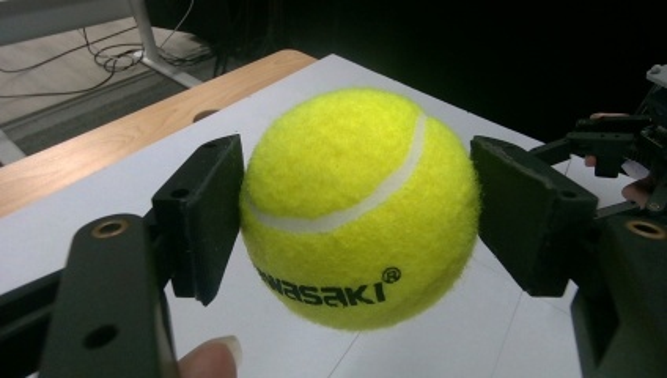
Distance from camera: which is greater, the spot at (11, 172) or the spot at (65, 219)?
The spot at (11, 172)
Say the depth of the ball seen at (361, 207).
0.064 metres
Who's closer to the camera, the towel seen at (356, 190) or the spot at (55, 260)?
I can't spot any towel.
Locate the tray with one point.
I don't see any tray in this image.
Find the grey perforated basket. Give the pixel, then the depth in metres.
The camera can't see the grey perforated basket from here.
